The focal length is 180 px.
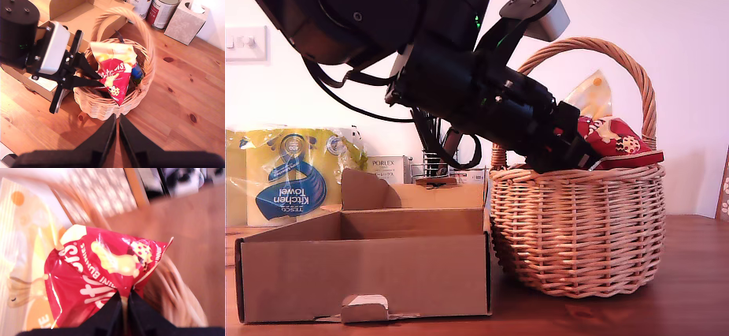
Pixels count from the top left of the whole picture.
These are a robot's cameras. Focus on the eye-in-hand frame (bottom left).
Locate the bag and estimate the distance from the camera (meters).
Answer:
[105,273], 0.119 meters

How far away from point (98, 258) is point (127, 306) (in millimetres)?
37

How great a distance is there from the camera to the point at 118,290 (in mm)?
111

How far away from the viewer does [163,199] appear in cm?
42.6

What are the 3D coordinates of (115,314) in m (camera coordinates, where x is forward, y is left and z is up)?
(0.090, -0.002, -0.033)

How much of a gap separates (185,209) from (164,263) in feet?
0.746

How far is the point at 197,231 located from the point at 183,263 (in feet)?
0.242

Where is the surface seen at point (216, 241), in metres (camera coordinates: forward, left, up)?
(0.271, -0.162, 0.016)

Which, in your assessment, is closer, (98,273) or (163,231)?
(98,273)

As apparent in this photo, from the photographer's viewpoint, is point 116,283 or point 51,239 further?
point 51,239

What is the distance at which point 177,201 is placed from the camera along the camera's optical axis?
395 millimetres

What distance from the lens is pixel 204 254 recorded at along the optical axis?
26.6cm

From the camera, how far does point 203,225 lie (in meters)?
0.307

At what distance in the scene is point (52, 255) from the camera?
0.135 m

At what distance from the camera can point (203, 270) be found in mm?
248

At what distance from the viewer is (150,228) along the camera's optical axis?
0.371 m

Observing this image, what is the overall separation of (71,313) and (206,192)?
0.375 m
